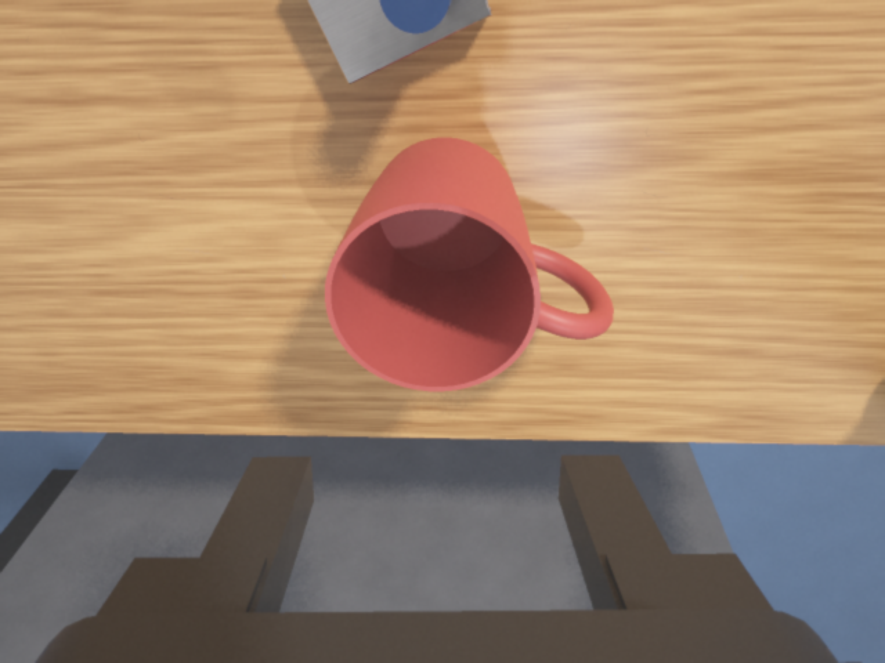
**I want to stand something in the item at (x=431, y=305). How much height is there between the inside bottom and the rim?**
3.5 inches

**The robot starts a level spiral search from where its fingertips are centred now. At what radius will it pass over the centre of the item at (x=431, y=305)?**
0.3 inches

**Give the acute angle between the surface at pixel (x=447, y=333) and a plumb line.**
2°

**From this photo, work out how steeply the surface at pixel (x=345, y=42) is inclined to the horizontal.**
0°

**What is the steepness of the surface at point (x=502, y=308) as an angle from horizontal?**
88°

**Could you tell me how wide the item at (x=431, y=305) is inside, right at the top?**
2.8 inches

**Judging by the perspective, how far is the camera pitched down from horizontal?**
58°

